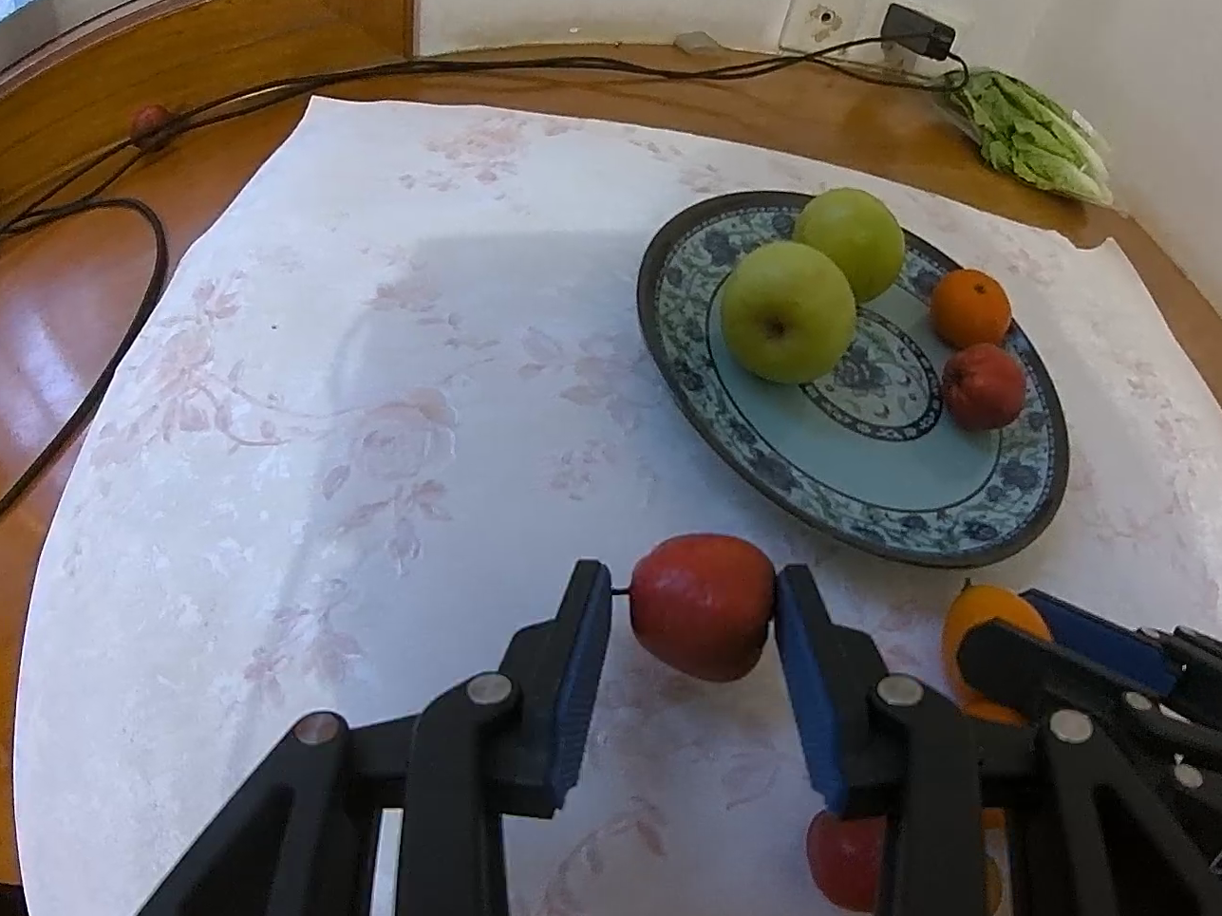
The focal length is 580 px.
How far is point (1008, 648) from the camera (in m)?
0.12
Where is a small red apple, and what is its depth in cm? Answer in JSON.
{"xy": [845, 853], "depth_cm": 9.5}
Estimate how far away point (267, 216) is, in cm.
19.0
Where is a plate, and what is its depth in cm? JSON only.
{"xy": [861, 451], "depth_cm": 18.4}
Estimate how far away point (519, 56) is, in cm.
34.7
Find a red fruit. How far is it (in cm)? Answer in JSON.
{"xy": [703, 592], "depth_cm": 10.6}
